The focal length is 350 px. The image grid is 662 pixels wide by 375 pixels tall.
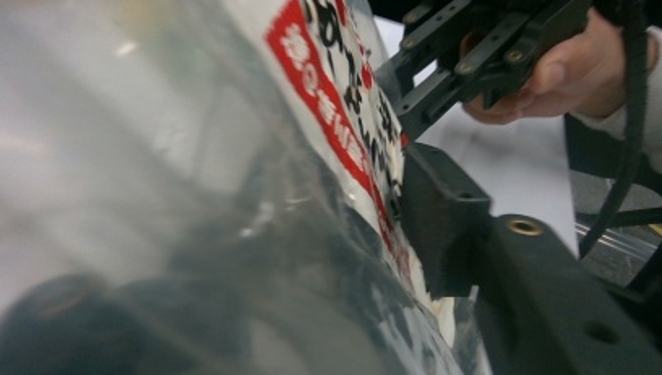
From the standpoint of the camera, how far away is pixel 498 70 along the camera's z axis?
0.168m

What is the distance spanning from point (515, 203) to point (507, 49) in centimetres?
13.0

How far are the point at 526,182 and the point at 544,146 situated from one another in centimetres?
6.9

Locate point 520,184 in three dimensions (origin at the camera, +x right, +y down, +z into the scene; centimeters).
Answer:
(15.0, -0.3, 28.0)

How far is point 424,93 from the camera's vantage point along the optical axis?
17.1cm

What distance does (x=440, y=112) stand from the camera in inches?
7.13

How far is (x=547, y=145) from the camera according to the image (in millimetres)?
331

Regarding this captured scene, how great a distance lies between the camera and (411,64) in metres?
0.199

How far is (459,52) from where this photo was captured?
213mm

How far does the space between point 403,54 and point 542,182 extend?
0.173m

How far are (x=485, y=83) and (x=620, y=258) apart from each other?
1.181 meters

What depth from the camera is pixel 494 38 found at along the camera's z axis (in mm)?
176

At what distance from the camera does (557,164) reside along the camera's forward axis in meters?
0.309

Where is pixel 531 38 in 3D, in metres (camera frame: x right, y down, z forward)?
(0.098, -0.073, 0.172)

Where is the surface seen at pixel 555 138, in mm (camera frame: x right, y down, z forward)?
(217, -47, 342)

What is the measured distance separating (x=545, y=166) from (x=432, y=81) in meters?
0.190

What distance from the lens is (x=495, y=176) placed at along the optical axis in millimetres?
281
